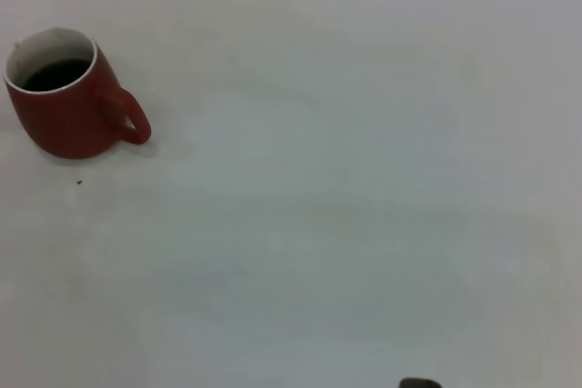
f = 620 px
[INFO] the red cup seen at <62, 107> physical width: 8 cm
